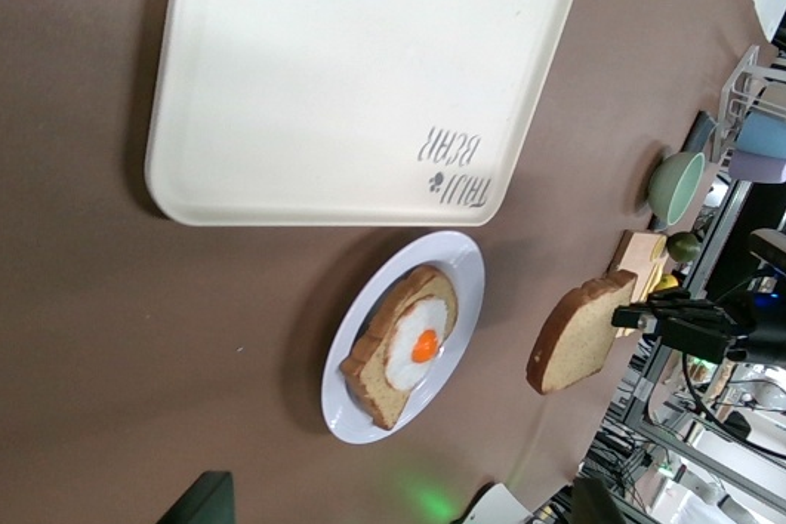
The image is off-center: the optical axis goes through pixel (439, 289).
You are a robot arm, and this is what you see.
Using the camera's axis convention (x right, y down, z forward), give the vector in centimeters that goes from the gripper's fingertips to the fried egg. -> (-1.0, -1.9, 34.3)
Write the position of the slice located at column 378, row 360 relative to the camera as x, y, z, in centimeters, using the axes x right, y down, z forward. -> (-5.2, 6.0, 48.3)
